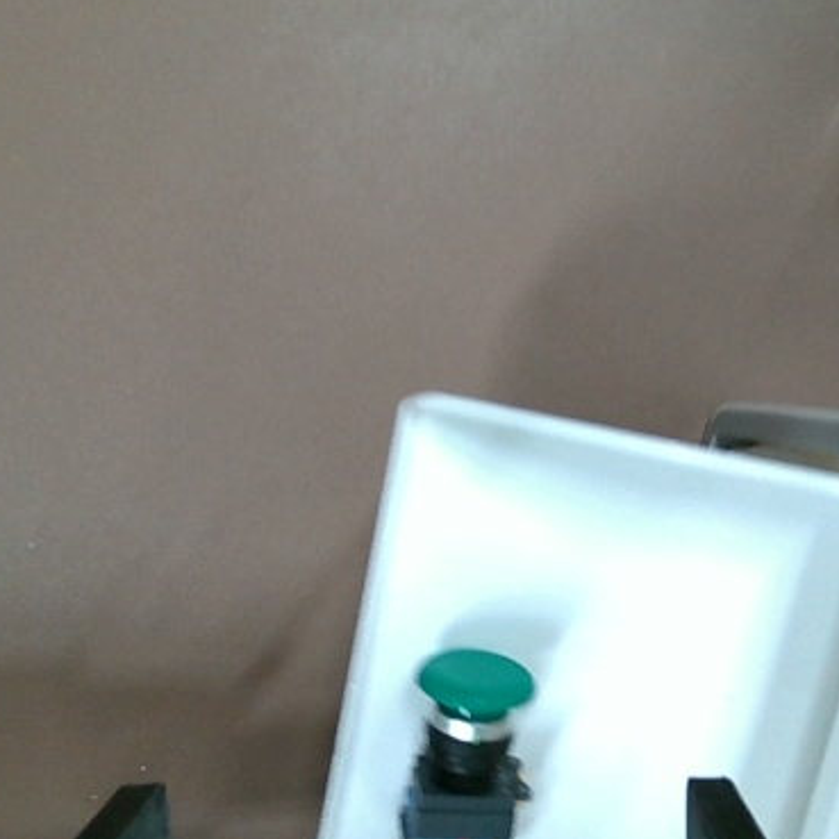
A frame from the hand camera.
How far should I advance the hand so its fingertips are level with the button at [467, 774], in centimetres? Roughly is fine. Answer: 10
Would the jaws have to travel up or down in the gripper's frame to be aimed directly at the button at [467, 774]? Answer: down
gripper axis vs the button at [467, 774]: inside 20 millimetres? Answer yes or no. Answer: no
